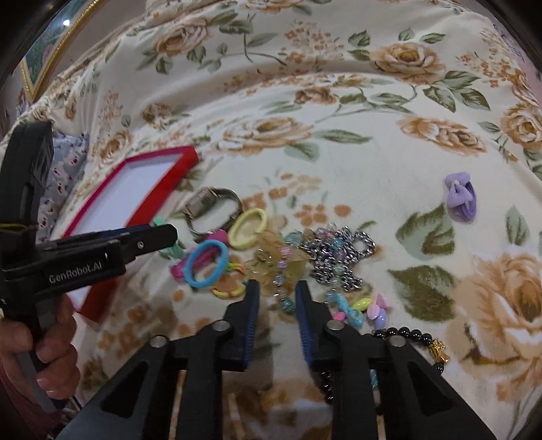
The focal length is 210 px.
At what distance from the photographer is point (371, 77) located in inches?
13.04

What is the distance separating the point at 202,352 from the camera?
6.3 cm

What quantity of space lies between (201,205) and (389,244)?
7.17 inches

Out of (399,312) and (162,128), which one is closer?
(399,312)

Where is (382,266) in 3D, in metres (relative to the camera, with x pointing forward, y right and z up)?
(0.126, 0.073, -0.023)

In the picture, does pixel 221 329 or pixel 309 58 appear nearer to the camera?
pixel 221 329

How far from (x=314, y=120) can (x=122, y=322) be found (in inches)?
13.59

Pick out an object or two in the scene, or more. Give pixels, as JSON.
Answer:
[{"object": "beaded strand", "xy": [282, 280]}]

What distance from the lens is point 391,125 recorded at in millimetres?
234

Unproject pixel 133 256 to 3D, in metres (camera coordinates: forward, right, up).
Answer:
(0.118, -0.096, -0.017)

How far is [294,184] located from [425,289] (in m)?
0.146

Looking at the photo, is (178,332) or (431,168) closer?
(178,332)

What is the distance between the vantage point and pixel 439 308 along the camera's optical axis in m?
0.093

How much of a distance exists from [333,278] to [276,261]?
0.130ft

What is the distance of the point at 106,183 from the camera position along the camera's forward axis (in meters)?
0.316

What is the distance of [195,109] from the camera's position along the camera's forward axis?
45.2 cm

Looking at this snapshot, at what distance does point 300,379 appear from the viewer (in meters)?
0.092

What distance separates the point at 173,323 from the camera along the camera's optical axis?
13.0 centimetres
